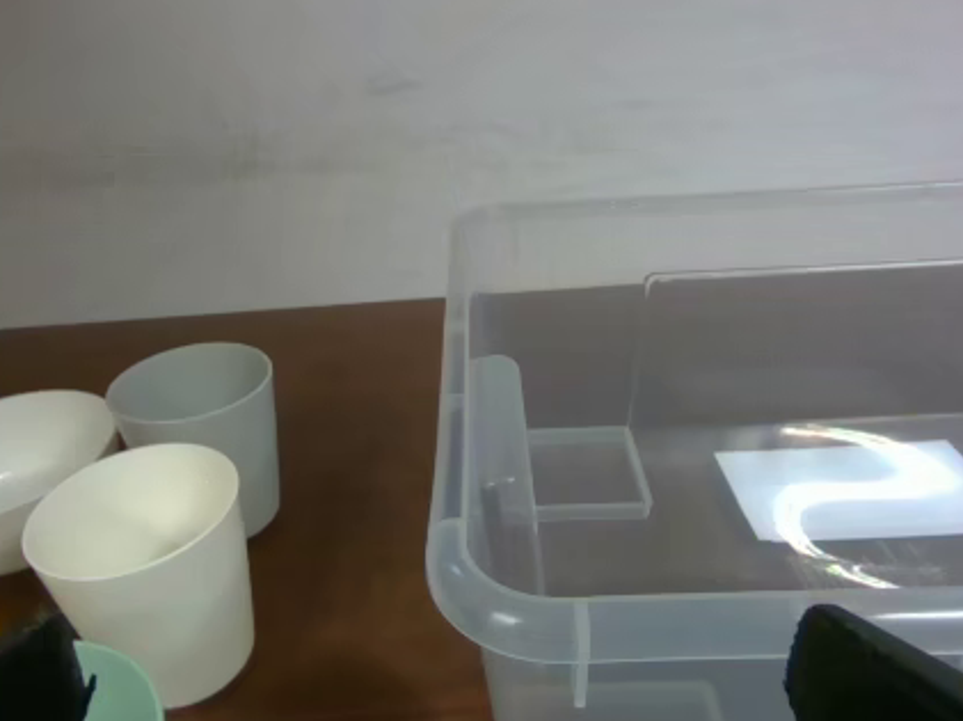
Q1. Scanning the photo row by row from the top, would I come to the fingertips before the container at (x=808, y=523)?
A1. No.

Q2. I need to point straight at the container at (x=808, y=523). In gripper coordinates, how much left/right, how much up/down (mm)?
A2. 173 mm to the right / 141 mm down.

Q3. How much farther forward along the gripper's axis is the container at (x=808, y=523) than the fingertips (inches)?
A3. 8.6 in.

